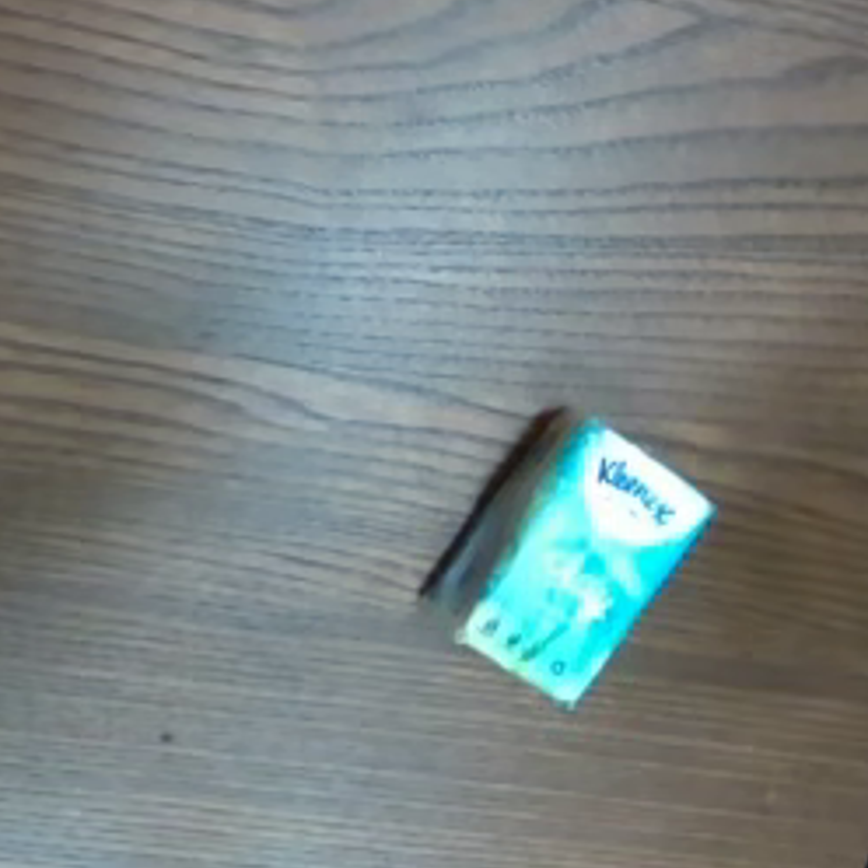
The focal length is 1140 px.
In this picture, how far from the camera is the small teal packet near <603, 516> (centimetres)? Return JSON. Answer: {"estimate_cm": 32.4}
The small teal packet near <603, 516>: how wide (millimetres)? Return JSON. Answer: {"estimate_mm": 54}
